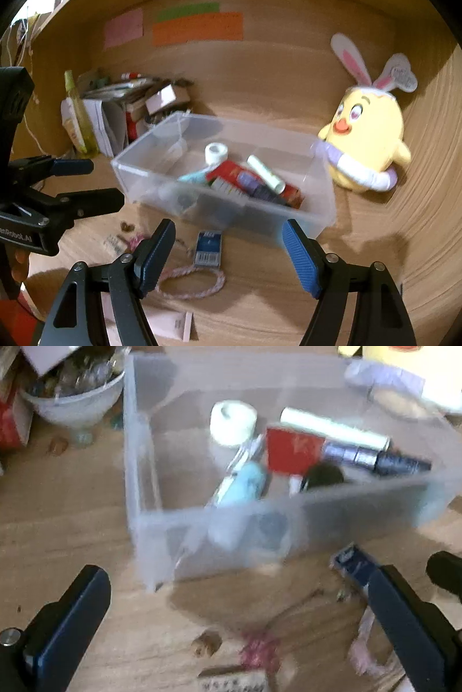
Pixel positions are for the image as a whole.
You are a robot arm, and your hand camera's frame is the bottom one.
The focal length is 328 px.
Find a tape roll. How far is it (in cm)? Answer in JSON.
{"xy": [233, 421], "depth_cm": 26.9}
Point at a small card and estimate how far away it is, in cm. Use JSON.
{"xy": [236, 690], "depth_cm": 14.7}
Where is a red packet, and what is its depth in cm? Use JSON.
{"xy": [293, 449], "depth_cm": 26.6}
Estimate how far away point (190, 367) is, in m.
0.256
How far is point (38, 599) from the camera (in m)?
0.172
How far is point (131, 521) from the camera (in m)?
0.137
